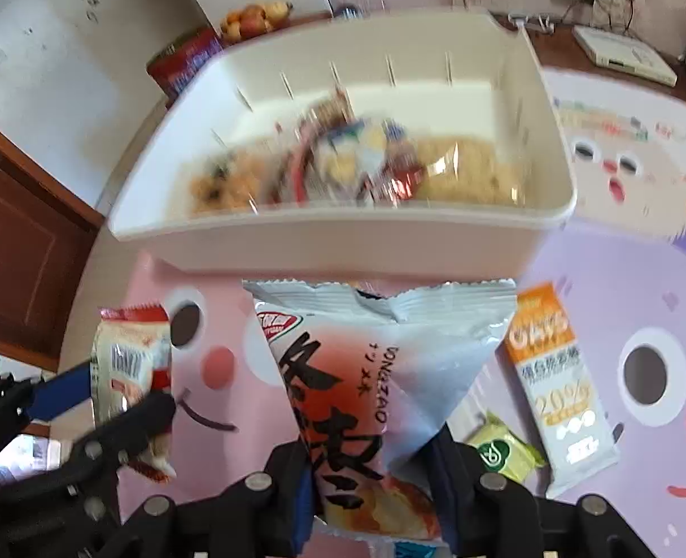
(1) Give me the depth of the green packet at (501, 448). Use millimetres. Digits only.
Solution: 154
(2) Say the depth of the surface at (113, 159). Use millimetres. Digits only.
Solution: 1713
(3) What's the as-the-crow-flies distance from the cartoon-face mat at (655, 287) to the green packet at (501, 448)? Use millimetres. Digits only.
Solution: 167
(4) Distance of the surface at (341, 134) from the lens? Use millimetres. Digits only.
Solution: 249
(5) I'm checking: the cartoon-face mat at (655, 287) further than 400 mm from the camera? (yes/no)
Solution: no
(6) For the surface at (665, 367) and the surface at (207, 542), which is farther from the camera?
Solution: surface at (665, 367)
(7) Would the surface at (124, 456) be farther from the viewpoint than the surface at (321, 135)? (yes/no)
Solution: no
(8) What is the depth value of the surface at (229, 217)? Use millimetres. Digits only.
Solution: 184
